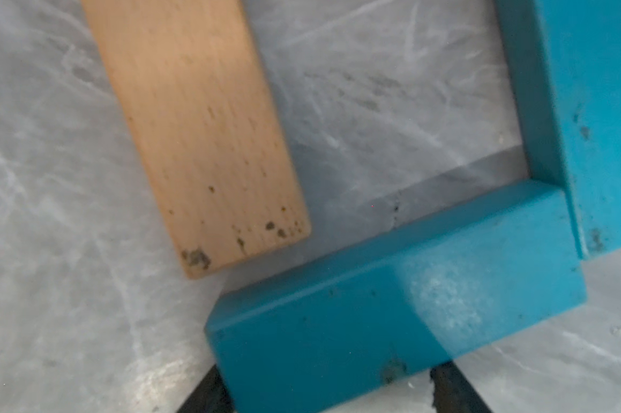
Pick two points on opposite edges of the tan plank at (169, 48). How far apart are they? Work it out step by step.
True size ≈ 2.9 cm
Opposite edges: (107, 72), (246, 20)
Apparent size = √((246 − 107)² + (72 − 20)²) = 148 px
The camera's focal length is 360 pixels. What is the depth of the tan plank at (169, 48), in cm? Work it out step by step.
Distance from the camera = focal length × true size ÷ apparent size = 360 × 2.9 ÷ 148 = 7.1 cm
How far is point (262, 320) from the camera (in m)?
0.08
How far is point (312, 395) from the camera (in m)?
0.08
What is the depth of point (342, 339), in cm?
8.3
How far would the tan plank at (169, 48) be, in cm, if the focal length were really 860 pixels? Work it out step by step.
Distance from the camera = focal length × true size ÷ apparent size = 860 × 2.9 ÷ 148 = 16.9 cm
